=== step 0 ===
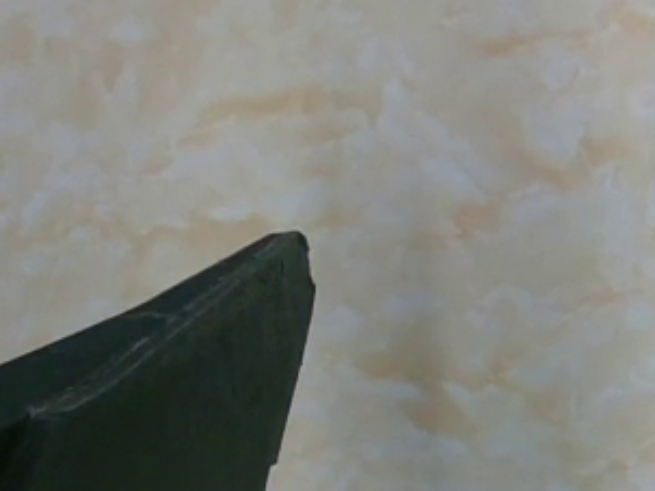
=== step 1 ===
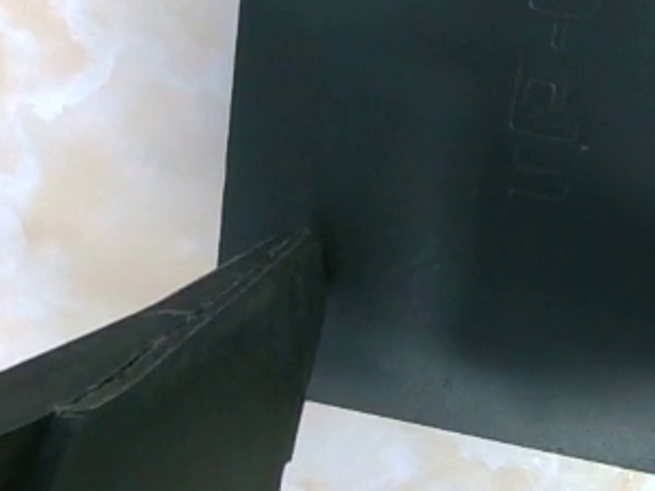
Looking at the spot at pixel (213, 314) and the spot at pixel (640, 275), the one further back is the spot at pixel (640, 275).
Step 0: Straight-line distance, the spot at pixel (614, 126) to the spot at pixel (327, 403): 5.8 inches.
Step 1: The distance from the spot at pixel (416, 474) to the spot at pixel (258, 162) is 3.1 inches.
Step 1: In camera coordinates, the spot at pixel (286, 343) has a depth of 5.6 inches.
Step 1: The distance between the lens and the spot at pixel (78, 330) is 8.3 inches.
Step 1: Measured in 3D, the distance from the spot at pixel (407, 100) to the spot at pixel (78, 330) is 3.9 inches.
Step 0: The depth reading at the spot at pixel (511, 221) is 13.8 inches.
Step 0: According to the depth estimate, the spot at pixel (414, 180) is 14.4 inches from the camera.
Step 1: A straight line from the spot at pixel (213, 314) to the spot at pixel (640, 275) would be 2.6 inches long.
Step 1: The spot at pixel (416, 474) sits 7.8 inches from the camera.
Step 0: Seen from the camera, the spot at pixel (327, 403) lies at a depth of 14.0 inches.
